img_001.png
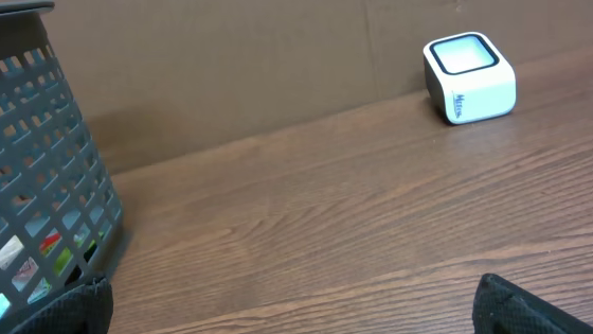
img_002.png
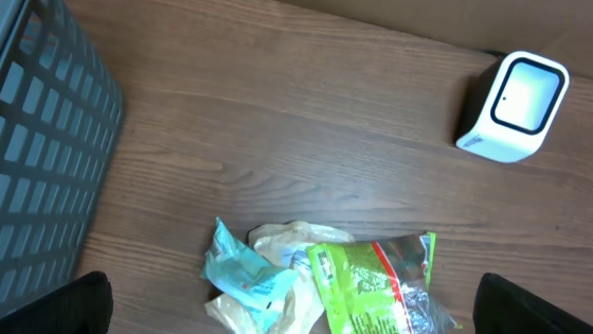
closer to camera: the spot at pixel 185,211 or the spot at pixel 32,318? The spot at pixel 32,318.
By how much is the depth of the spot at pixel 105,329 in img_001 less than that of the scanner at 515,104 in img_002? 0.34 metres.
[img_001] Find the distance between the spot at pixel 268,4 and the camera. About 0.54 metres.
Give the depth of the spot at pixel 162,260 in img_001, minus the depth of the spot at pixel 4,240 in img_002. 0.13 metres.
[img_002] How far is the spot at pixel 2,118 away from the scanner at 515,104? About 0.52 metres.
